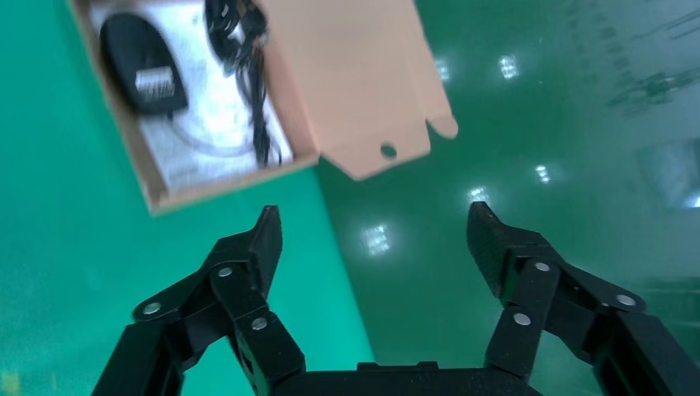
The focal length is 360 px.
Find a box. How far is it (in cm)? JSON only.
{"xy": [164, 195], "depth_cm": 35.3}
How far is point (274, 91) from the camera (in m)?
0.417
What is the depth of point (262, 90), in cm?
41.7
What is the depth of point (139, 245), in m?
0.345
